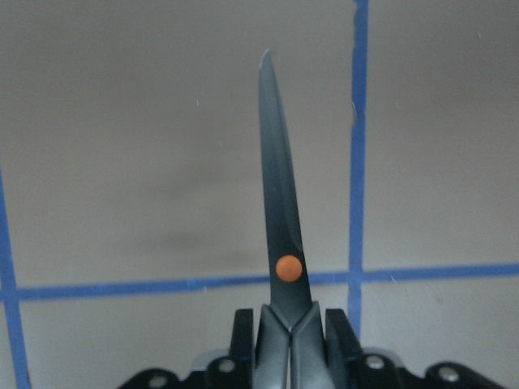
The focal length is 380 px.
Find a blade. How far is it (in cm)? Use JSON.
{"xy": [290, 300], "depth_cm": 13.8}
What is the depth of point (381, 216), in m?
0.267
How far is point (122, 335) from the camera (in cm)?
27.0
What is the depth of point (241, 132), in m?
0.251
